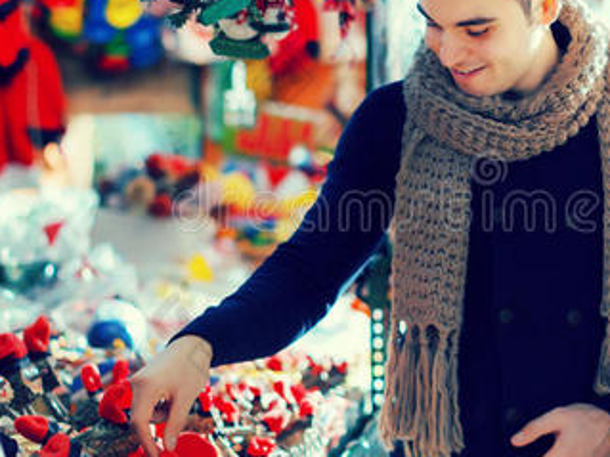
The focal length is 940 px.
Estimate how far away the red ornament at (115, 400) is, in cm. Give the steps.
Opposite edges: (119, 381), (119, 425)
Physical size ≈ 8.5 cm
Apparent size = 425 − 381 = 44 px
Depth = focal length × physical size / apparent size = 940 × 8.5 / 44 = 181.6 cm
